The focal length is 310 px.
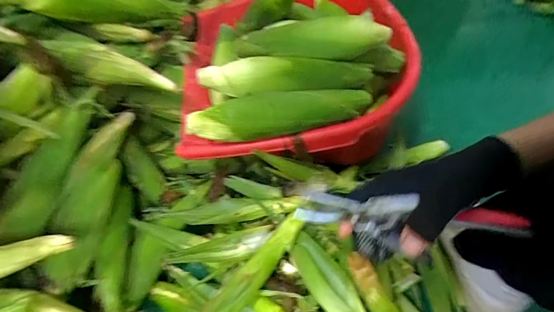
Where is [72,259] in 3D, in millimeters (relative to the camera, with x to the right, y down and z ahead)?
(-289, 147, 445)

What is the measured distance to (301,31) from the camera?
460 mm

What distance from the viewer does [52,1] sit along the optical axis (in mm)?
522

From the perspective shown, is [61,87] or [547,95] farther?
[547,95]

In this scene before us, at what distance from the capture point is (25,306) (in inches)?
14.85

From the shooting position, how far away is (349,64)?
0.495 metres

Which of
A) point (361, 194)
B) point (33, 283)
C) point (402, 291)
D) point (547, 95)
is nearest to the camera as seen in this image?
point (361, 194)

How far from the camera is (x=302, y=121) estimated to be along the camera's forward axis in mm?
455

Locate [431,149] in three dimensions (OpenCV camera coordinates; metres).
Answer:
(0.327, -0.014, 0.665)

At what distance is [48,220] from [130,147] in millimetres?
165

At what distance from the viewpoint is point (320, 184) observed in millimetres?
538

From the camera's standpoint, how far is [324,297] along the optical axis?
1.449 ft

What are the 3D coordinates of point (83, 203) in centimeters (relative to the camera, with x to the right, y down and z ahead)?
(-28.3, 6.9, 46.0)

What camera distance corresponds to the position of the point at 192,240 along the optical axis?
0.495 metres

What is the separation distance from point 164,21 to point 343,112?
45.5 centimetres

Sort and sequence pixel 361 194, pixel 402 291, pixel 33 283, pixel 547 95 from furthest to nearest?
pixel 547 95 > pixel 402 291 > pixel 33 283 > pixel 361 194

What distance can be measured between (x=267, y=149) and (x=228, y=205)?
14.0cm

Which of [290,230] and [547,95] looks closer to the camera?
[290,230]

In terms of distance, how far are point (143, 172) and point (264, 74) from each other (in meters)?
0.296

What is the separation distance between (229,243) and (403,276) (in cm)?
27.7

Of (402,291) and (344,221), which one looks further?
(402,291)

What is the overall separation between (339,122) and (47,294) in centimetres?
45.9

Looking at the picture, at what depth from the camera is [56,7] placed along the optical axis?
535 millimetres
